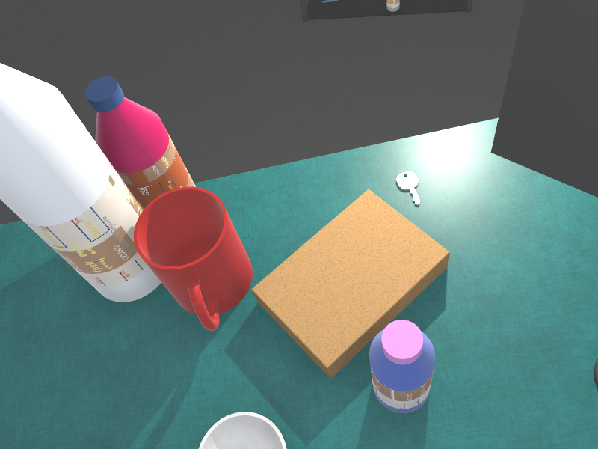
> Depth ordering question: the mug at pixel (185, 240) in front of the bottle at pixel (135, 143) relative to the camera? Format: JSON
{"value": false}
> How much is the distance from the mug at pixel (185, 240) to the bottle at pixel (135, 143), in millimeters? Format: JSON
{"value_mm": 124}
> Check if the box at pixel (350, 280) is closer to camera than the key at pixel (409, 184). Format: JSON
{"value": true}
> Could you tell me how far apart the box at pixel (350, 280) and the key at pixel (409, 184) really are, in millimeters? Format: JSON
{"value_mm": 146}
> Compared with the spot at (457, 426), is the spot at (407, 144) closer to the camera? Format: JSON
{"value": false}
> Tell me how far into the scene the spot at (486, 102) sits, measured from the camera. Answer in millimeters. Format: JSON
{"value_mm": 1844}
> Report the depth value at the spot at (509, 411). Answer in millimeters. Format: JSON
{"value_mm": 484}
